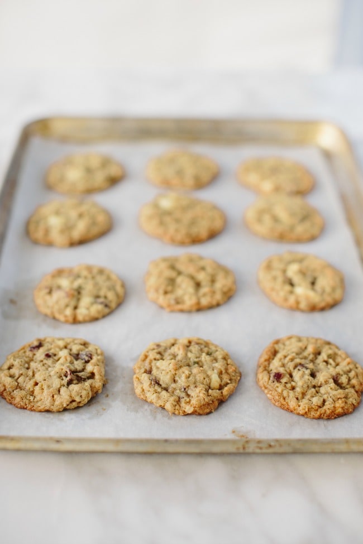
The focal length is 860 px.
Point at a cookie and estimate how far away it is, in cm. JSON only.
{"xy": [185, 376], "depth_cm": 67.5}
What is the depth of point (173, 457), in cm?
63.6
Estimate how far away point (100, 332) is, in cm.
72.4
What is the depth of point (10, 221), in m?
0.826
